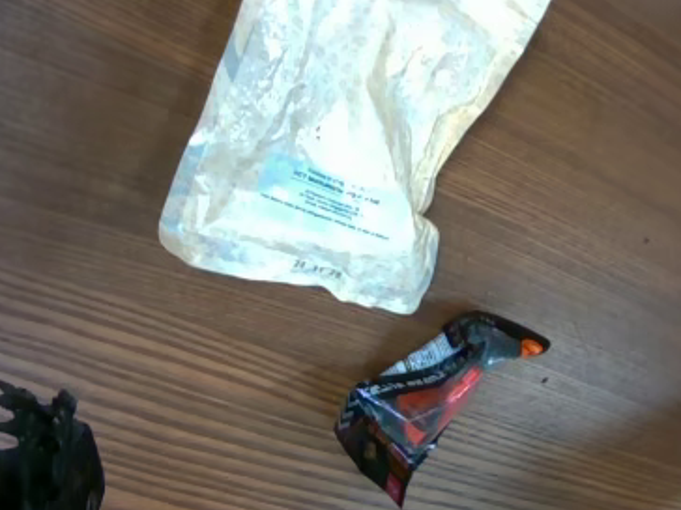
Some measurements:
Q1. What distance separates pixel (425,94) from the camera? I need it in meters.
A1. 0.333m from the camera.

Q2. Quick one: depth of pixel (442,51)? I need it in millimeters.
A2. 330mm or so.

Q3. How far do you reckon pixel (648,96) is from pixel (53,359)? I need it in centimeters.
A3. About 40.1cm.

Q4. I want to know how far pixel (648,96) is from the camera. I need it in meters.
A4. Maybe 0.402m.

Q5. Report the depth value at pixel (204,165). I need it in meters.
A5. About 0.311m from the camera.

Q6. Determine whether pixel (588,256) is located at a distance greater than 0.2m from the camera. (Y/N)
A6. Y

